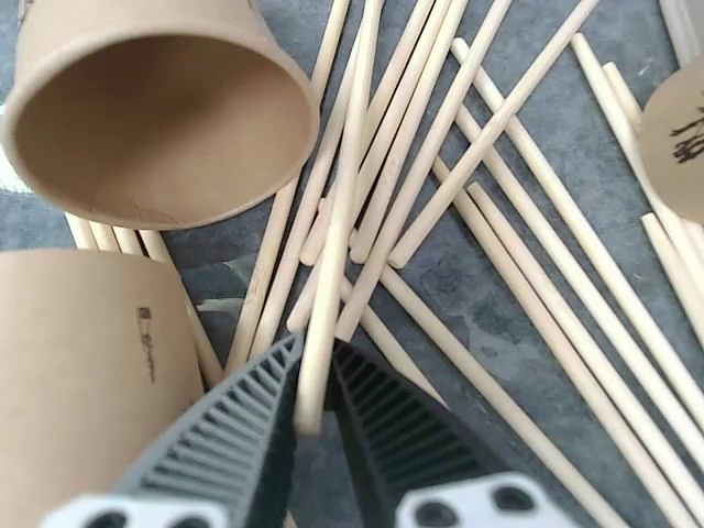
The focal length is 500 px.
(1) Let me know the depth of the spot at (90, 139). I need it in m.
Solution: Roughly 0.146 metres.
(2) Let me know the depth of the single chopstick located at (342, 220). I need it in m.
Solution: Roughly 0.119 metres.
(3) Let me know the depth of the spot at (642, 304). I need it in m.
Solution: Roughly 0.160 metres.
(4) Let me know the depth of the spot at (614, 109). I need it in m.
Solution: Roughly 0.174 metres.
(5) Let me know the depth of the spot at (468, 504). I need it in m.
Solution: Roughly 0.066 metres.
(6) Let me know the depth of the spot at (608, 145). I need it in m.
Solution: Roughly 0.176 metres.
